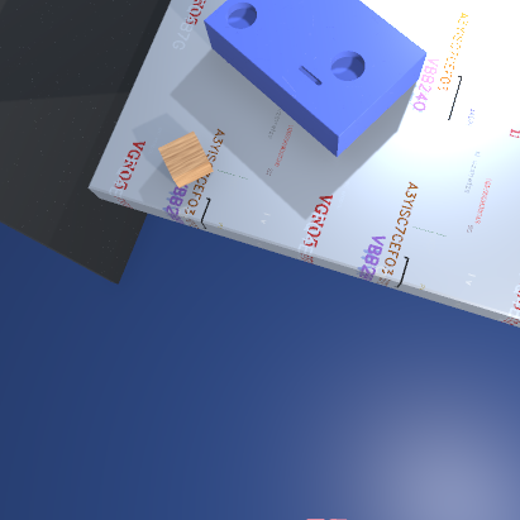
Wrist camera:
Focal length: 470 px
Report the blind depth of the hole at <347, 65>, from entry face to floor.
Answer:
about 0.3 inches
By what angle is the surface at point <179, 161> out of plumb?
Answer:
about 90°
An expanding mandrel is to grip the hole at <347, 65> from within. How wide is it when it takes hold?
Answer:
about 1.2 inches
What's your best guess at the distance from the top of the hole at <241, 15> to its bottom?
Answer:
about 0.3 inches
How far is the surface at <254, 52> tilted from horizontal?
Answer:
about 1°
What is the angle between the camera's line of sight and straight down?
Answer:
about 17°
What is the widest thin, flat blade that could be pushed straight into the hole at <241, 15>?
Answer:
about 1.2 inches
